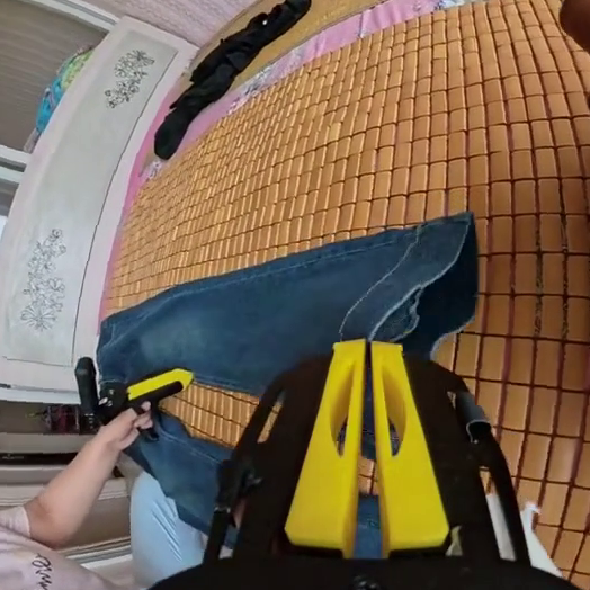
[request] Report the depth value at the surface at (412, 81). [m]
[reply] 0.363 m from the camera.
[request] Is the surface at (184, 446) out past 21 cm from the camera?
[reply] yes
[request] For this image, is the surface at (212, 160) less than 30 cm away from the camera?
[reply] no
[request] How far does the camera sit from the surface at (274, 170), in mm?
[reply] It's roughly 522 mm from the lens.
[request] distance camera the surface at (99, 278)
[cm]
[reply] The surface at (99, 278) sits about 134.0 cm away.
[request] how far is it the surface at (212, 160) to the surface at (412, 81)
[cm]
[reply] approx 51.1 cm
